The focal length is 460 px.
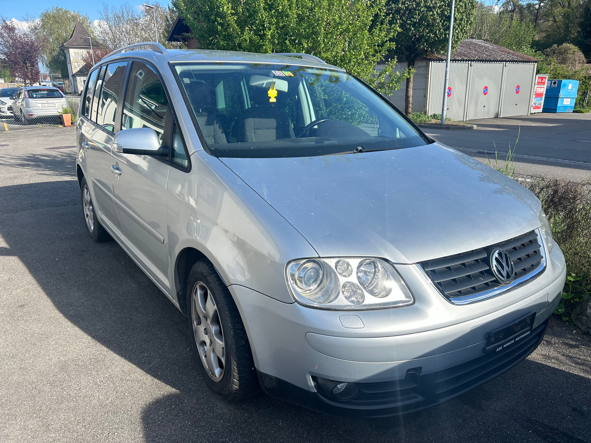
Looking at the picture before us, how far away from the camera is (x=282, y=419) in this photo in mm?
2451

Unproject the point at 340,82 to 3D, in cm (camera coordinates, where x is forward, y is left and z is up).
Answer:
(377, -37, 114)

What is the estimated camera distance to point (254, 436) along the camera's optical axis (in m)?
2.32

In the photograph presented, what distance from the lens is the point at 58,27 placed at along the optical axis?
7994cm

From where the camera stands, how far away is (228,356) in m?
2.28

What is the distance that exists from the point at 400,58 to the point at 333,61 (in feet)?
63.7

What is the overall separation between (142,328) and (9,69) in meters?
72.4

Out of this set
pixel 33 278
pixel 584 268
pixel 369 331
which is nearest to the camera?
pixel 369 331

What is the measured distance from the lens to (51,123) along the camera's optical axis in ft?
70.4

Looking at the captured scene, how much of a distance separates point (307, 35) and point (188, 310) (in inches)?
221

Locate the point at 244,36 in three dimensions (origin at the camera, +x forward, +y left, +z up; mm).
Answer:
(7387, 823, 2958)

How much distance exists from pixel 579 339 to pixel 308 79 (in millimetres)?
2739

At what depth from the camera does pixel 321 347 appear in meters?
1.88

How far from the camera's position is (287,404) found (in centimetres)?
255

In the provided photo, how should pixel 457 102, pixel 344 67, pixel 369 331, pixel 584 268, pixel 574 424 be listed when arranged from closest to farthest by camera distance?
pixel 369 331 < pixel 574 424 < pixel 584 268 < pixel 344 67 < pixel 457 102

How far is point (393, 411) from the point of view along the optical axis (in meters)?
2.00

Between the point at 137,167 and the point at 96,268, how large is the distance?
1774 millimetres

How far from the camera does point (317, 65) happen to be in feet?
12.8

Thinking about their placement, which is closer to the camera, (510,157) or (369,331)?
(369,331)

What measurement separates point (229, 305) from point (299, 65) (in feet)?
7.35

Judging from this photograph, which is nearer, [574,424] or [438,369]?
[438,369]

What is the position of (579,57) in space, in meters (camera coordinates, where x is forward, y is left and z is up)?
(33.72, -20.77, 11.97)

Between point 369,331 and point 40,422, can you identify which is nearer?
point 369,331
